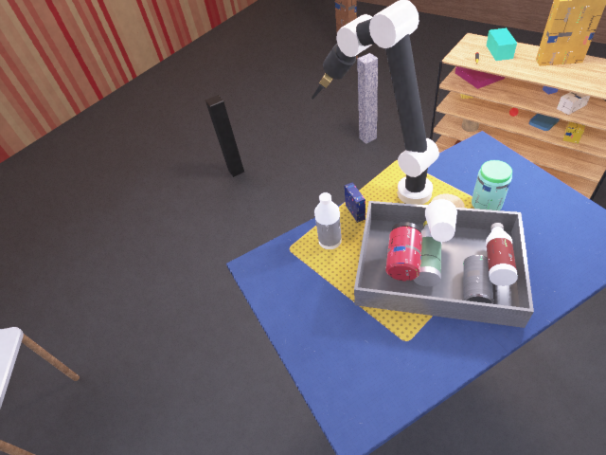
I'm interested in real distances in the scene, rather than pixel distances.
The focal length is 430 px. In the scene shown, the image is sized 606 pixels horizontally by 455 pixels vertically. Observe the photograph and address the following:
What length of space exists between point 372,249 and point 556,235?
49.6 centimetres

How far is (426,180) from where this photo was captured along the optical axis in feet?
4.30

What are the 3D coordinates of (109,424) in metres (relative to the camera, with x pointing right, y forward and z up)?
(-0.830, 1.843, -0.842)

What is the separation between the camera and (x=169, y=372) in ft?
6.45

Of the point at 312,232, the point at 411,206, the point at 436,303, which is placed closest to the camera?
the point at 436,303

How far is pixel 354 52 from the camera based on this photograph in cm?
114.4

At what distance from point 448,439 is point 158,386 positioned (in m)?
1.24

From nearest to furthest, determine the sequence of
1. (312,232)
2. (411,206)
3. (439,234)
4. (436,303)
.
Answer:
(436,303)
(439,234)
(411,206)
(312,232)

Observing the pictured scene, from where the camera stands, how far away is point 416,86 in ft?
3.54

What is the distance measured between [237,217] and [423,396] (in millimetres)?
1793

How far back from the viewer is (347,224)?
1281 mm

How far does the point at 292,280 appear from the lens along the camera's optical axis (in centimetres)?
117.5

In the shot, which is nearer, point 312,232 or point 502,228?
point 502,228

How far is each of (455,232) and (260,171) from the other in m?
1.78

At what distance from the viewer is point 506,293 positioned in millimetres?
1069

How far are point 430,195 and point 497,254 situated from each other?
0.32 metres

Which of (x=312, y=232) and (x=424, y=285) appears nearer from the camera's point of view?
(x=424, y=285)

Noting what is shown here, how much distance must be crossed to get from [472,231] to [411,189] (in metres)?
0.21

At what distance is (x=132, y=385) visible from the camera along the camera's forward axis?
194.5 centimetres

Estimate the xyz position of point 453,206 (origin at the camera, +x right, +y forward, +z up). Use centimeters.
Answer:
(39.4, 112.8, 5.6)

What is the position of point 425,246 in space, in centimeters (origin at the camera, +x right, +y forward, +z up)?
(31.6, 110.9, -5.0)

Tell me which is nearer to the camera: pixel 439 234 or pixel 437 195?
pixel 439 234

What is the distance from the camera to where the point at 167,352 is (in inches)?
80.01
